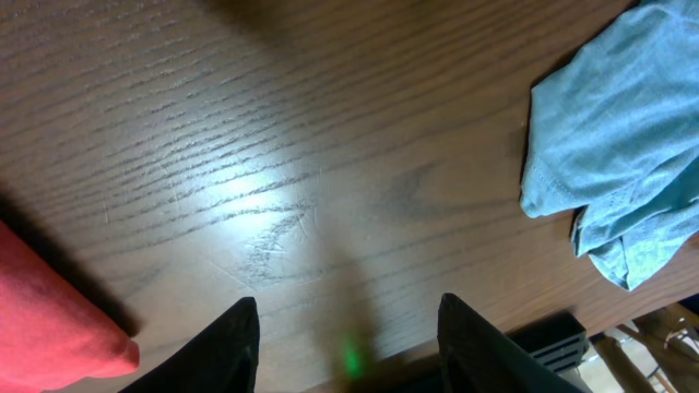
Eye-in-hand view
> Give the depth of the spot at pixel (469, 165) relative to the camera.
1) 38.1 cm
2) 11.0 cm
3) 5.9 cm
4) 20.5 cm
4)
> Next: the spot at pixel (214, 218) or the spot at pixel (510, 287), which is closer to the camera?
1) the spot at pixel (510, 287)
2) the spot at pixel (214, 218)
2)
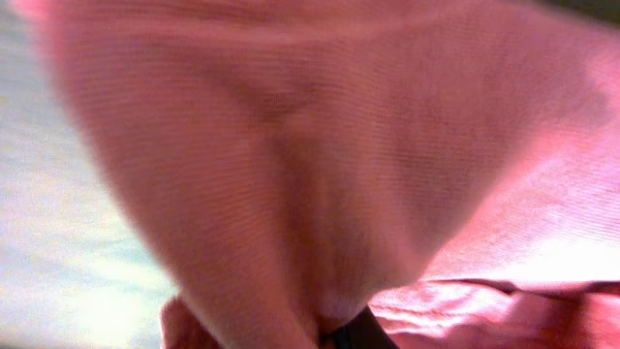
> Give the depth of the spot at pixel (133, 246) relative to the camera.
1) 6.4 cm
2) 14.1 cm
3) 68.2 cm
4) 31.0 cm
2)
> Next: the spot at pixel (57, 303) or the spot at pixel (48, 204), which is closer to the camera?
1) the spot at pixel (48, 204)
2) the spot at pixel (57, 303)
1)
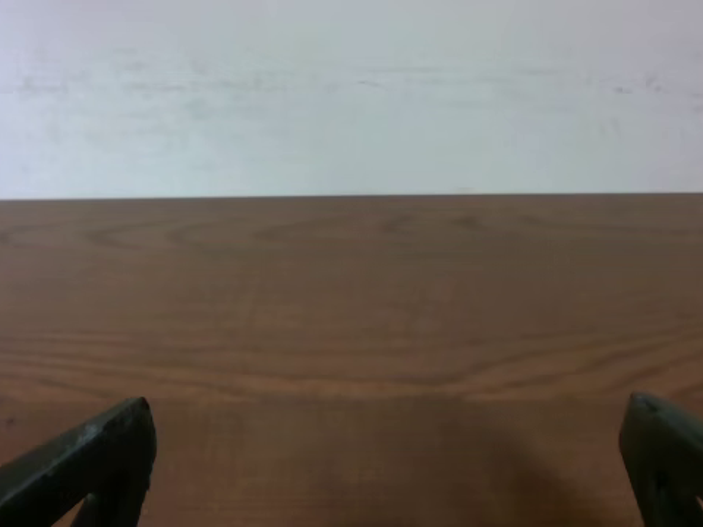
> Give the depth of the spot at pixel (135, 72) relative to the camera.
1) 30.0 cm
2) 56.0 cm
2)
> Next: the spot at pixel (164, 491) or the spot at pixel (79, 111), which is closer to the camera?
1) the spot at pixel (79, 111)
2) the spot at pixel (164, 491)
2)
